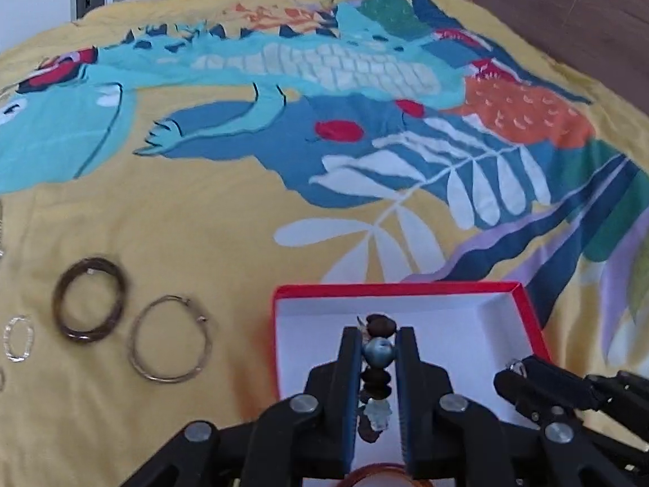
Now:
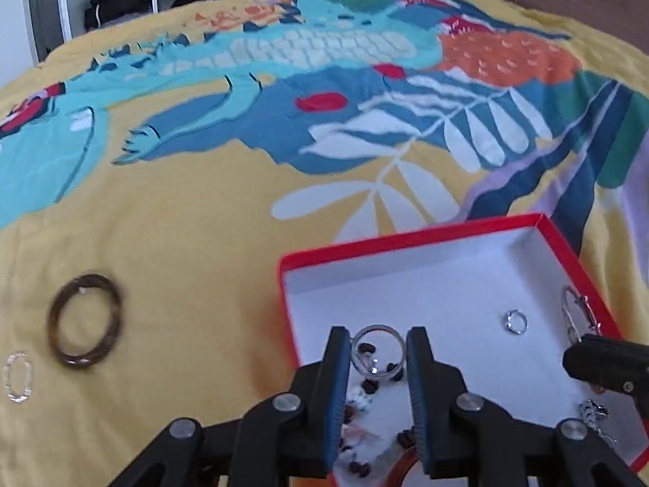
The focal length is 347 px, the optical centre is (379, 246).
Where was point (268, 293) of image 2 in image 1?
[261, 314]
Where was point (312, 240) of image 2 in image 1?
[305, 271]
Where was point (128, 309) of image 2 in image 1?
[131, 300]
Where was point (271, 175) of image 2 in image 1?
[280, 199]
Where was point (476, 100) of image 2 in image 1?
[485, 153]
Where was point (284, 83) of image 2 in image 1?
[308, 102]
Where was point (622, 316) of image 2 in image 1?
hidden
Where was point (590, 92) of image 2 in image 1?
[597, 162]
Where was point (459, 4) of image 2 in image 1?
[491, 46]
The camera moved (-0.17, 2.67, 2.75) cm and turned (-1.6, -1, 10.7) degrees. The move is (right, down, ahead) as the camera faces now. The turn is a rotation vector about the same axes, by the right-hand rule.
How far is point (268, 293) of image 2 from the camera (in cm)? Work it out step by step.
In image 1: (261, 314)
Lens distortion: too large to triangulate
Estimated depth ≈ 21.6 cm
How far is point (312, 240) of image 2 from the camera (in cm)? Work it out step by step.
In image 1: (305, 271)
Lens distortion: small
Without the rotation = (305, 271) rotated by (1.6, 1, -10.7) degrees = (316, 274)
Disparity in y = 274 - 240 = 34 px
Pixels from centre = 274 - 246 = 28 px
Depth = (focal length × move down - pixels from centre × move ahead) / disparity = (347 × 2.67 - 28 × 2.75) / 34 = (926.49 - 77) / 34 = 849.49 / 34 = 25.0 cm
